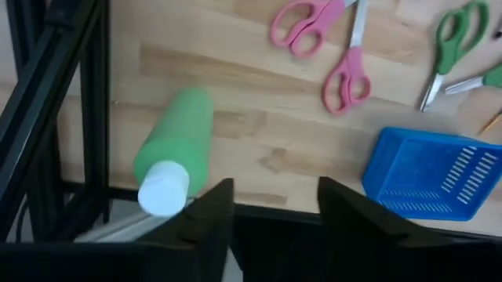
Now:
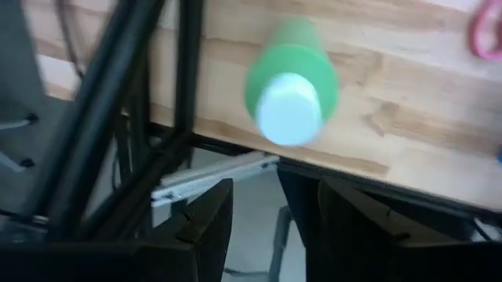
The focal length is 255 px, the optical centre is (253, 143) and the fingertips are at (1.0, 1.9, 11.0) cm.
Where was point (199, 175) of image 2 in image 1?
[114, 229]
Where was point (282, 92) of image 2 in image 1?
[157, 179]
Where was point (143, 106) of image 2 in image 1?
[52, 169]
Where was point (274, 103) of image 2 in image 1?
[150, 188]
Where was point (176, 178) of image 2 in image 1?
[91, 236]
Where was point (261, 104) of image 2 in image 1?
[141, 188]
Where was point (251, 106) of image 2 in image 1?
[139, 184]
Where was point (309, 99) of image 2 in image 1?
[177, 182]
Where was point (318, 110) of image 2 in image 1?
[187, 187]
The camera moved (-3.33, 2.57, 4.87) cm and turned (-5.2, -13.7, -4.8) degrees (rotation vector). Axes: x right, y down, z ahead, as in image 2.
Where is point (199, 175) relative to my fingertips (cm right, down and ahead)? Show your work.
Match in image 1: (114, 229)
Lens distortion: small, but the point shifts too little to triangulate reliably
Estimated depth ≈ 27.0 cm
Right of the camera = (x - centre x) * depth / focal length = (199 - 253) * 27.0 / 255 = -5.7 cm
Down from the camera = (y - centre y) * depth / focal length = (175 - 143) * 27.0 / 255 = 3.4 cm
Offset = (right, down, depth) - fingertips = (-5.7, 3.4, 27.0) - (1.0, 1.9, 11.0) = (-6.7, 1.5, 16.0) cm
Would the fingertips close on that exact spot? no
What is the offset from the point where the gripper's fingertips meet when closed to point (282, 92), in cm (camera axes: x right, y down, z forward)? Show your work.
Match in image 1: (157, 179)
Lens distortion: small
Without the rotation = (157, 179) rotated by (5.2, 13.7, 4.8) degrees = (221, 149)
Disparity in x = 221 - 282 = -61 px
Pixels from centre = 221 - 253 = -32 px
Depth = (focal length * move right - pixels from centre * move ahead) / disparity = (255 * (-3.33) - (-32) * 4.87) / (-61) = (-849.15 - (-155.84)) / (-61) = -693.31 / (-61) = 11.4 cm
Right of the camera = (x - centre x) * depth / focal length = (282 - 253) * 11.4 / 255 = 1.3 cm
Down from the camera = (y - centre y) * depth / focal length = (92 - 143) * 11.4 / 255 = -2.3 cm
Offset = (right, down, depth) - fingertips = (1.3, -2.3, 11.4) - (1.0, 1.9, 11.0) = (0.3, -4.2, 0.4) cm
Would the fingertips close on that exact spot? no
